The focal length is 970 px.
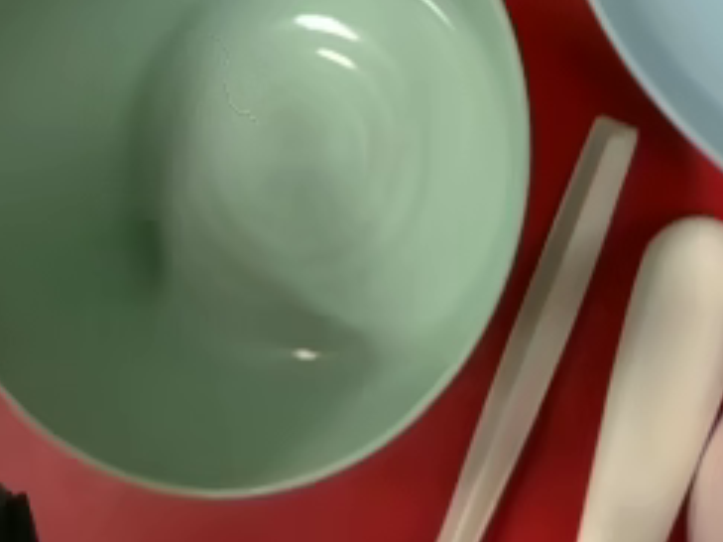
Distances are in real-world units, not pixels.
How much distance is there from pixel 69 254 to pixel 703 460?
0.137m

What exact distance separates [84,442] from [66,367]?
24mm

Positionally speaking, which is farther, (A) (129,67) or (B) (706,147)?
(A) (129,67)

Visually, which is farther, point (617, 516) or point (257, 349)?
point (257, 349)

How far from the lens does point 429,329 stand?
7.89 inches

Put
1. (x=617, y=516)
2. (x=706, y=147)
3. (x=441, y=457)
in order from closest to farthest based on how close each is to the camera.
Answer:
1. (x=706, y=147)
2. (x=617, y=516)
3. (x=441, y=457)

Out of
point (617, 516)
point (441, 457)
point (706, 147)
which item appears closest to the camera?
point (706, 147)

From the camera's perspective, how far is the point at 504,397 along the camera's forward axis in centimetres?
19.5

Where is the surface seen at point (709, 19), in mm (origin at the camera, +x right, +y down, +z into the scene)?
(66, -48, 175)

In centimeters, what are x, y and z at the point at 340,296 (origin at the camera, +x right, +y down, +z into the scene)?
(-0.4, 0.5, 21.1)

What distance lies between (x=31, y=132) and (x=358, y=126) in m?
0.068

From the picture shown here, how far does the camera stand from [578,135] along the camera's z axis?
190mm

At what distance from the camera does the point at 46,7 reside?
197 millimetres

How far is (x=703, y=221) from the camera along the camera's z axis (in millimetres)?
178

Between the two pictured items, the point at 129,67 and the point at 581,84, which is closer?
the point at 581,84

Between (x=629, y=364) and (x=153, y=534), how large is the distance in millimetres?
120

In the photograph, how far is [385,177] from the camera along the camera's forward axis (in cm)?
20.5

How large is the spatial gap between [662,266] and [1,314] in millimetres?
129

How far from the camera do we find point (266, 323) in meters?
0.215

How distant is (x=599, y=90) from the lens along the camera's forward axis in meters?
0.188

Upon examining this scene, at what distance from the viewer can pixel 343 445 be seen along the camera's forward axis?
6.52 inches

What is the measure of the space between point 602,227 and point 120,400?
0.328ft

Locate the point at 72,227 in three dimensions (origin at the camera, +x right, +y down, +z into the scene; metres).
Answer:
(-0.061, -0.010, 0.214)
